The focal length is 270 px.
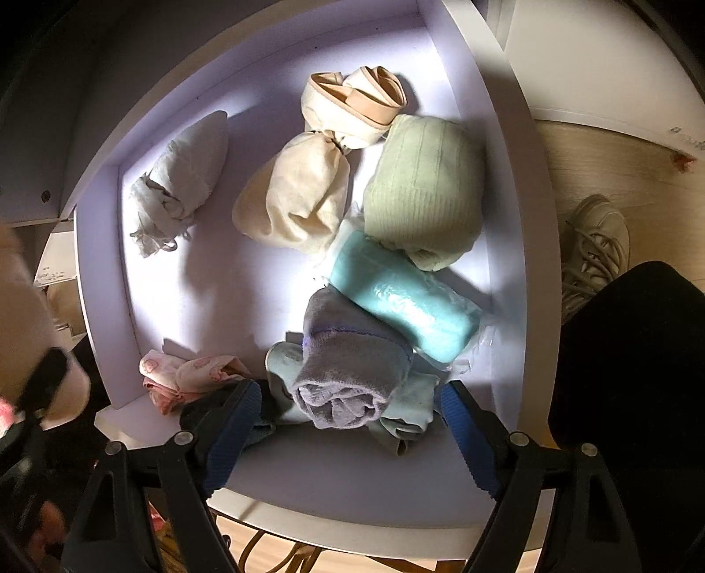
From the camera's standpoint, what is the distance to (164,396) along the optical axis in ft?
0.859

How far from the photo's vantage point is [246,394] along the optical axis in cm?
9.9

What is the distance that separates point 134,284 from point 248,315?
223mm

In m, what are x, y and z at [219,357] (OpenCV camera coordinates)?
(-0.136, 0.053, 0.254)

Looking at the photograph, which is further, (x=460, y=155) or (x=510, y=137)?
(x=460, y=155)

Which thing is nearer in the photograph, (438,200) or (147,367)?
(438,200)

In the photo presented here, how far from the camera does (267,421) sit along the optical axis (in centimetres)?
21.7

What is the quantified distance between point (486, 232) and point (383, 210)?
8.0cm

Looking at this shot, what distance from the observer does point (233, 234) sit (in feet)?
0.754

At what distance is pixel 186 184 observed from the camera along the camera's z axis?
183mm

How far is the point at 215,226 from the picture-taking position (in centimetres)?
23.4

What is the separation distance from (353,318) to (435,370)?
0.077 meters

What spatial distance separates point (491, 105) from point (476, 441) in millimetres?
144

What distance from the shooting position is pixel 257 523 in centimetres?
14.0

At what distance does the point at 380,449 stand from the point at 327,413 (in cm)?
6.9

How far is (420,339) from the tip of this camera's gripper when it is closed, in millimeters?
69

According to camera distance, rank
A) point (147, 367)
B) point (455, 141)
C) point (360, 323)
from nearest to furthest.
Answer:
1. point (455, 141)
2. point (360, 323)
3. point (147, 367)

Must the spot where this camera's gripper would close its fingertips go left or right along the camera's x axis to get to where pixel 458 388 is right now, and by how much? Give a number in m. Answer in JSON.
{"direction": "right", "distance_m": 0.044}

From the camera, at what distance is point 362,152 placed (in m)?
0.182

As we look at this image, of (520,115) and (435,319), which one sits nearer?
(520,115)

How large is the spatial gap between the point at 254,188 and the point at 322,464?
214 mm

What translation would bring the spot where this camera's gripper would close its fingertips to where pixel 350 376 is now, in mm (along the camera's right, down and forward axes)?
(-2, 2, 18)

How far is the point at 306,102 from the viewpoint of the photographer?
144 millimetres

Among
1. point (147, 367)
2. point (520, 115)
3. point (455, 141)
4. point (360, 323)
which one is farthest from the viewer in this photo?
point (147, 367)

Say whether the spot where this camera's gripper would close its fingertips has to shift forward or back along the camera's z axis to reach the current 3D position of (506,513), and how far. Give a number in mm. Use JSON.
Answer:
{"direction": "back", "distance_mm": 86}

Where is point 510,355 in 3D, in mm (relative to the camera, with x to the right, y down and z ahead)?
(92, 28, 136)

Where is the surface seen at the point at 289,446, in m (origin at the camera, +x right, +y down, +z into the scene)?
(-0.054, 0.121, 0.208)
